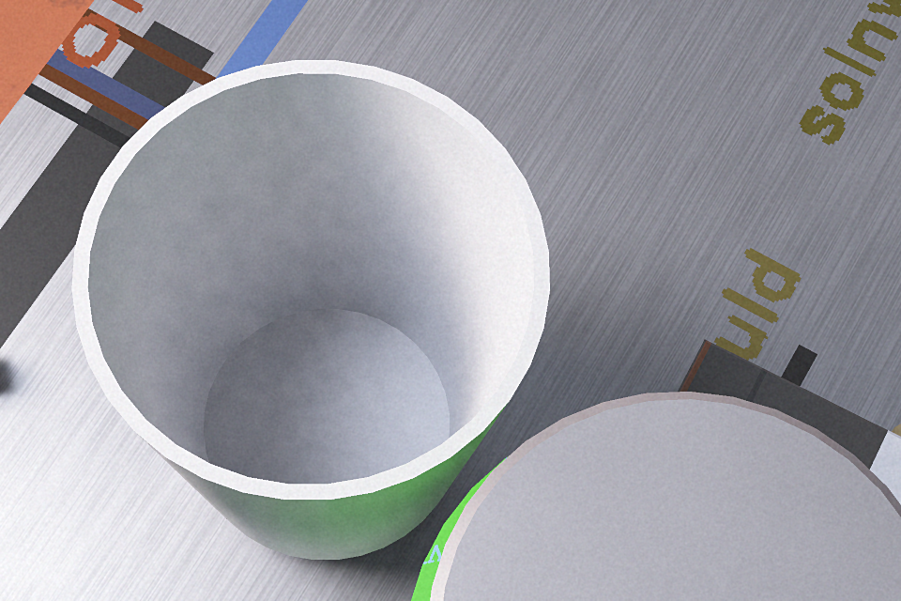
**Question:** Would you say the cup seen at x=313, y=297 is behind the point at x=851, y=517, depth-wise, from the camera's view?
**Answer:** Yep

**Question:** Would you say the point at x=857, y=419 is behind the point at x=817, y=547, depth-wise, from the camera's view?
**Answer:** Yep

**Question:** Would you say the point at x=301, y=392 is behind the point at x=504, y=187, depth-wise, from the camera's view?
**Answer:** Yep

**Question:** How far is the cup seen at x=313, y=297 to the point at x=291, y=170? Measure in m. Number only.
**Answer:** 0.054

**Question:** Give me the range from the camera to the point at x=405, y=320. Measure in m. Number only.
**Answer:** 0.462

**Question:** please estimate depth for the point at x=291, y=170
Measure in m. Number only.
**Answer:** 0.417

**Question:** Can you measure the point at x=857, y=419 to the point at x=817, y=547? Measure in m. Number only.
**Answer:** 0.135

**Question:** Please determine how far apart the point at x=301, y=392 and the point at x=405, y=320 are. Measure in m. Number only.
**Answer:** 0.030

